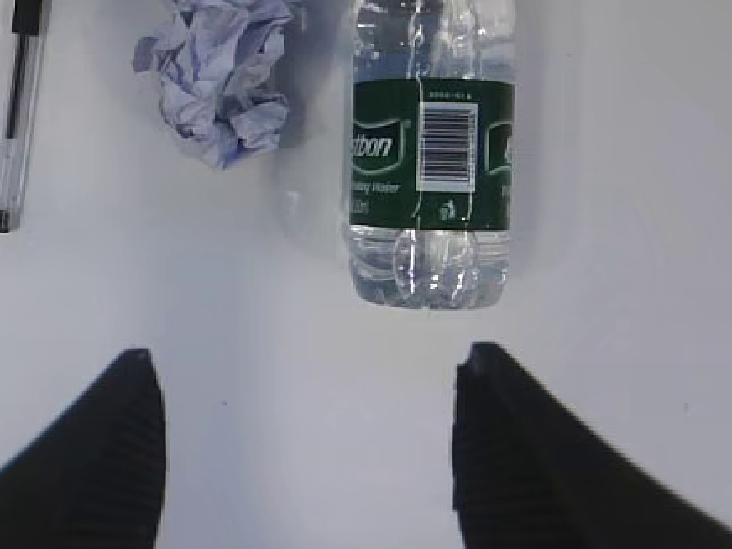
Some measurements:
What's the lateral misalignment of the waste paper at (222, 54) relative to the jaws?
Left: 2.5 centimetres.

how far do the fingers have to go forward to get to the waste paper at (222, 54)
18.7 centimetres.

